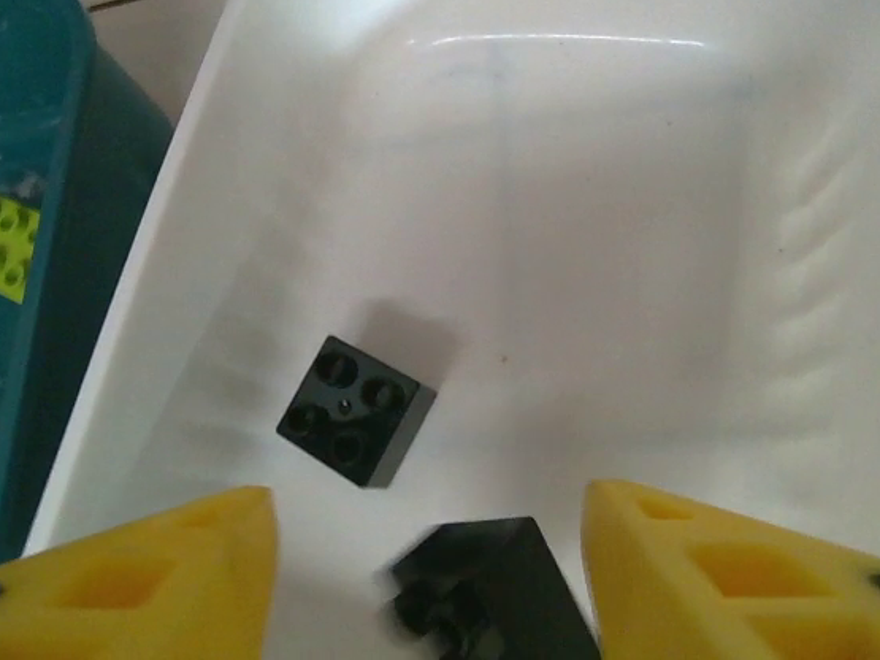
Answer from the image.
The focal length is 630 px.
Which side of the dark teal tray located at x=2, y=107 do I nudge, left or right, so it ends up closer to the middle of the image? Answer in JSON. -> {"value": "left"}
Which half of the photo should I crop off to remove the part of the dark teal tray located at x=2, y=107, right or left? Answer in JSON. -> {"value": "left"}
